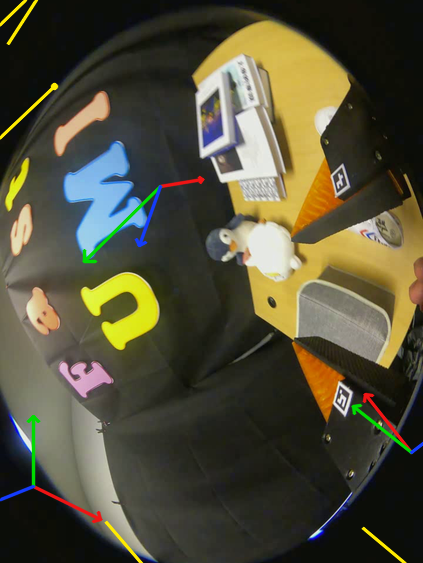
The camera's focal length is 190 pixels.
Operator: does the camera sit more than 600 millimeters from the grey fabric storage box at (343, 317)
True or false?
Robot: false
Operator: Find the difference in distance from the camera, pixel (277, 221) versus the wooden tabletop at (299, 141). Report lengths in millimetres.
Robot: Relative to the camera, pixel (277, 221) is deeper than the wooden tabletop at (299, 141) by 217 millimeters.
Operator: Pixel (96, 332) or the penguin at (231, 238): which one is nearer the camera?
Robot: Of the penguin at (231, 238) and pixel (96, 332), the one nearer the lens is the penguin at (231, 238).
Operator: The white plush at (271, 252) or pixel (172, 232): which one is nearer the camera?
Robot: Of the white plush at (271, 252) and pixel (172, 232), the lower depth value goes to the white plush at (271, 252).
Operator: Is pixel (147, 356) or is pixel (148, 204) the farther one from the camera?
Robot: Between pixel (147, 356) and pixel (148, 204), the one lying at greater depth is pixel (147, 356).
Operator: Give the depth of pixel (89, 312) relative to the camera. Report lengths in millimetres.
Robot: The distance between the lens and pixel (89, 312) is 636 millimeters.
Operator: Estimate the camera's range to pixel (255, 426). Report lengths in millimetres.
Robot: The range from the camera to pixel (255, 426) is 775 millimeters.
